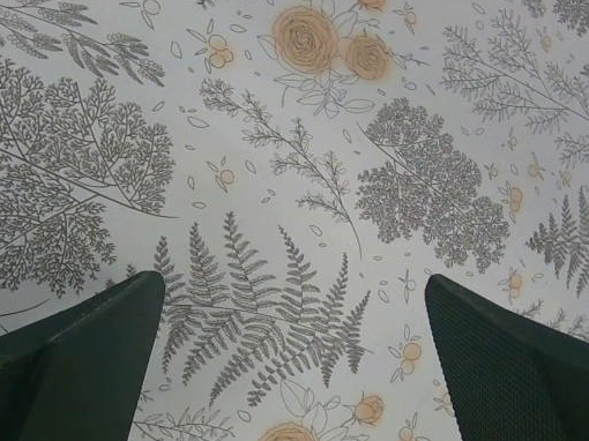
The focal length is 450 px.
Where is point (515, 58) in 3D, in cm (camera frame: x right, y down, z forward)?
(15.6, -11.4, 31.8)

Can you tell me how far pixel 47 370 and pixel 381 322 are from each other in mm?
217

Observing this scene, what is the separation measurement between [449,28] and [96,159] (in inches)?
9.24

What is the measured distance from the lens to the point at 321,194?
0.860 feet

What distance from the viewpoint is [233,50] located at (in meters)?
0.247

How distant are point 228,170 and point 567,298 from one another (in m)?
0.265

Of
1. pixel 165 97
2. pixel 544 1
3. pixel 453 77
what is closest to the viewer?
pixel 165 97

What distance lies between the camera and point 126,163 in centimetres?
22.6

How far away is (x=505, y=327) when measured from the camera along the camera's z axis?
9.6cm

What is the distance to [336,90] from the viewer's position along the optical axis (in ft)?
0.879

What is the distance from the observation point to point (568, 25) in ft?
1.106

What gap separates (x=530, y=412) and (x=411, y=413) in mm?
216

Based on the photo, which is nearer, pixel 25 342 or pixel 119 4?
pixel 25 342

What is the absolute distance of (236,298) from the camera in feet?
0.796

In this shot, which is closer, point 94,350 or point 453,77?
point 94,350

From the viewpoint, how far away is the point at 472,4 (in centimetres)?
30.6

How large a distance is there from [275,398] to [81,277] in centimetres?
12.1

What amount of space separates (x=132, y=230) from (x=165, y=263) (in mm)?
24

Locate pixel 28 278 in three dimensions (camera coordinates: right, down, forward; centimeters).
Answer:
(-12.4, 2.7, 20.9)

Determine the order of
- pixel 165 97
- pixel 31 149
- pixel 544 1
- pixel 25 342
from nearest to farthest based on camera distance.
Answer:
1. pixel 25 342
2. pixel 31 149
3. pixel 165 97
4. pixel 544 1

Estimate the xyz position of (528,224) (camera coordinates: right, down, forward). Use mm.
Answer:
(165, 3, 317)

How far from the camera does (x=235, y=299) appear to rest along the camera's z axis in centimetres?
24.2

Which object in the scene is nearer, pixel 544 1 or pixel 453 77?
pixel 453 77
